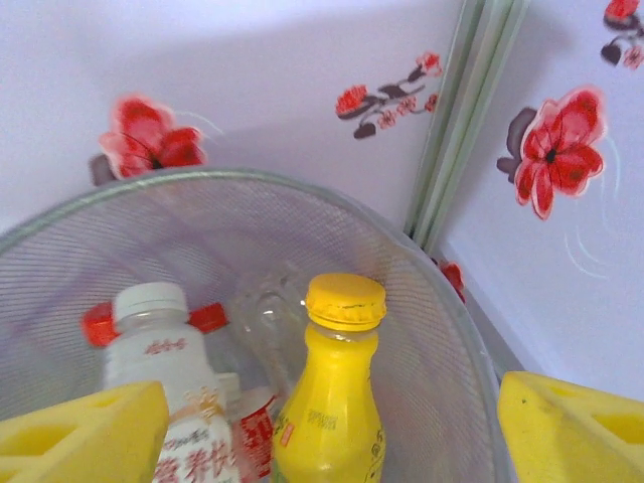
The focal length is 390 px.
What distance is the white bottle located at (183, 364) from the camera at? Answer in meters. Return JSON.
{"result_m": 0.203}
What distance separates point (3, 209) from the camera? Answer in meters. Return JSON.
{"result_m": 0.288}
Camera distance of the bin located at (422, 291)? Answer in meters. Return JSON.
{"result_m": 0.188}
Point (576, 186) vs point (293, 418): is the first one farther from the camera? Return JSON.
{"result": true}
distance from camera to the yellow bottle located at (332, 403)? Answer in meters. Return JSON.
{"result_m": 0.202}
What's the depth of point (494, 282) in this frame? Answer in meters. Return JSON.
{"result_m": 0.452}
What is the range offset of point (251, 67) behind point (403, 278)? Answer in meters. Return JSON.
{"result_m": 0.084}
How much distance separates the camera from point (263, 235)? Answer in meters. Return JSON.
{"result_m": 0.268}
